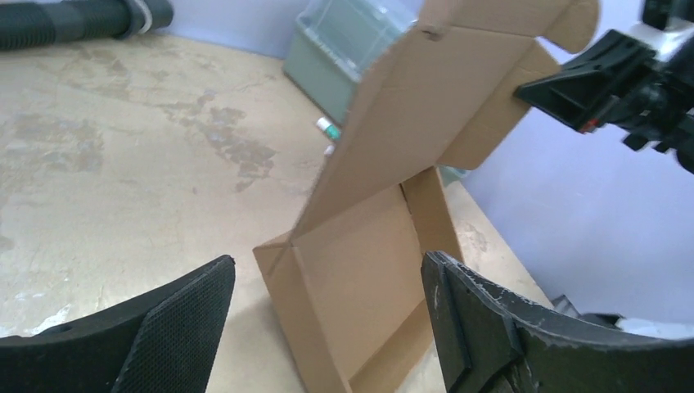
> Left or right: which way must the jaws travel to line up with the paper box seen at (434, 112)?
right
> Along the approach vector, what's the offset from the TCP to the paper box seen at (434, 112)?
184 mm
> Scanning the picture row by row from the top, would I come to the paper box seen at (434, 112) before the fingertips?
yes
